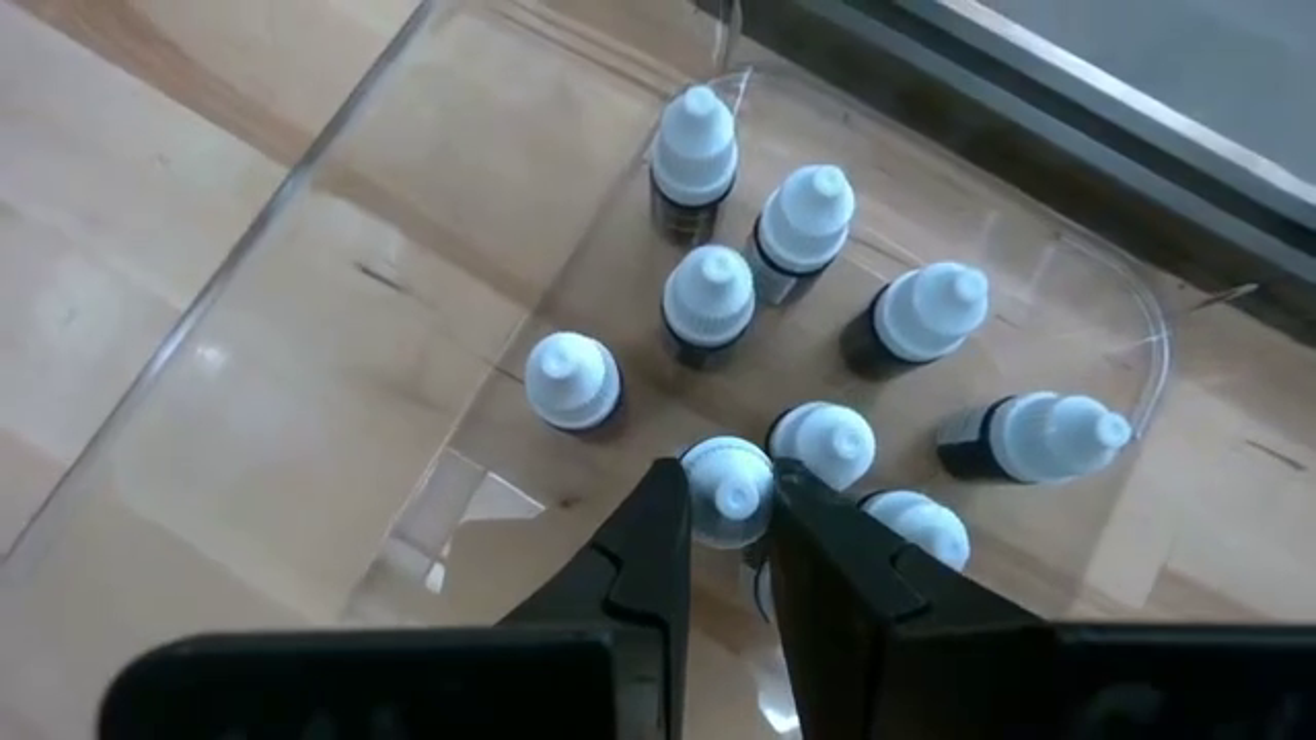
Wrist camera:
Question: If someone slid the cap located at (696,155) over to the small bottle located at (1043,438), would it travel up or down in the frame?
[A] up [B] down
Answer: [B] down

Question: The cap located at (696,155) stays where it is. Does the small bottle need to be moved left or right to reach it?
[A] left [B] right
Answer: [A] left

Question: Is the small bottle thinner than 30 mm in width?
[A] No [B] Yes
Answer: [B] Yes

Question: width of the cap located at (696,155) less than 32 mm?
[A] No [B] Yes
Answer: [B] Yes

